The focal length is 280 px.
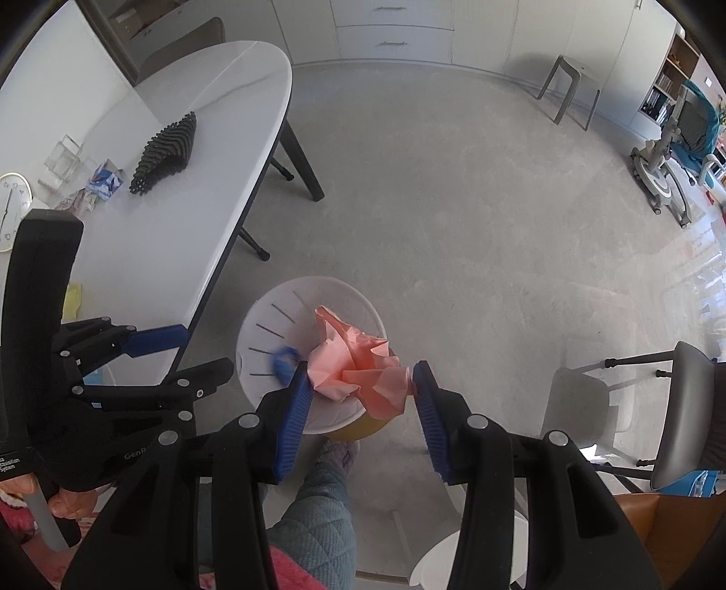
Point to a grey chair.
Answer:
[681, 409]

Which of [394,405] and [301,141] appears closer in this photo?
[394,405]

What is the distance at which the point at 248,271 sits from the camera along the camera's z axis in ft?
3.48

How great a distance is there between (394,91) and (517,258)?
3.971 ft

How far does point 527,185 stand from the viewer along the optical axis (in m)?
1.05

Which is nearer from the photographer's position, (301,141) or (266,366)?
(266,366)

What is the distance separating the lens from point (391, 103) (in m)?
1.29

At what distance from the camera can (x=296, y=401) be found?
0.09 meters

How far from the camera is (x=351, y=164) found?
1.16 metres

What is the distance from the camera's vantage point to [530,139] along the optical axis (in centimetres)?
114.0

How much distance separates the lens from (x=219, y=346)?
982 millimetres

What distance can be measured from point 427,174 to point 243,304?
935 mm

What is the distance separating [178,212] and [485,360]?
3.033ft

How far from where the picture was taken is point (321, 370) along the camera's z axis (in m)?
0.11

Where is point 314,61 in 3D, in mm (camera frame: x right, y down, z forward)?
(-352, -1763, 1502)

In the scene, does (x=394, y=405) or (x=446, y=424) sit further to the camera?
(x=394, y=405)

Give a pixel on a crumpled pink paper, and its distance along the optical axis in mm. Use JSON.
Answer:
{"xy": [359, 368], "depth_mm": 117}

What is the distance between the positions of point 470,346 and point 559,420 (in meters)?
0.48

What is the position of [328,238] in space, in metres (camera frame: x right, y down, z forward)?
(-0.128, -0.237, 1.059)
